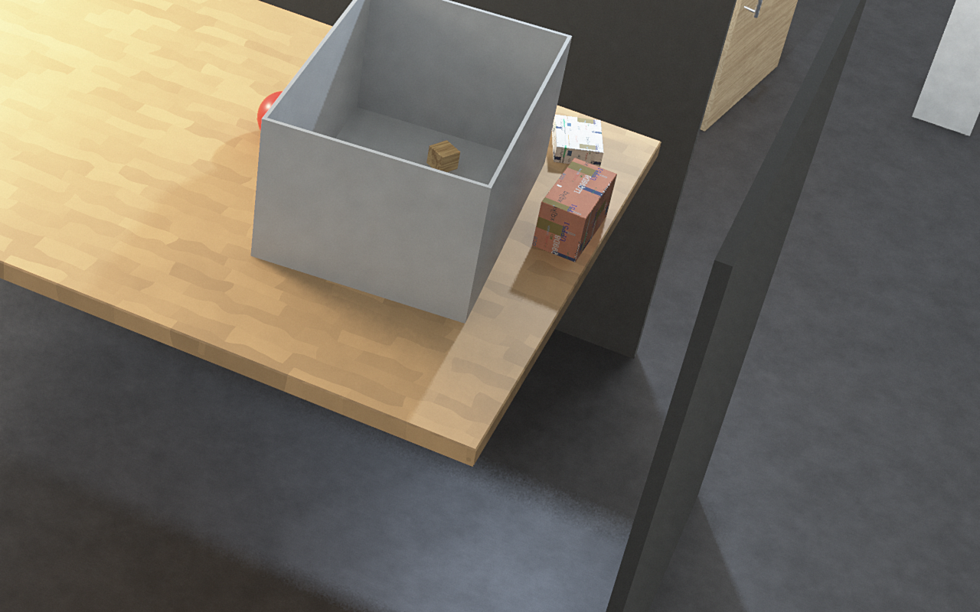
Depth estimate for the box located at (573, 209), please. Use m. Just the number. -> 2.28
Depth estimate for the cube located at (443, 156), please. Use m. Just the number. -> 2.40
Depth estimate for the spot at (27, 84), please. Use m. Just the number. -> 2.44
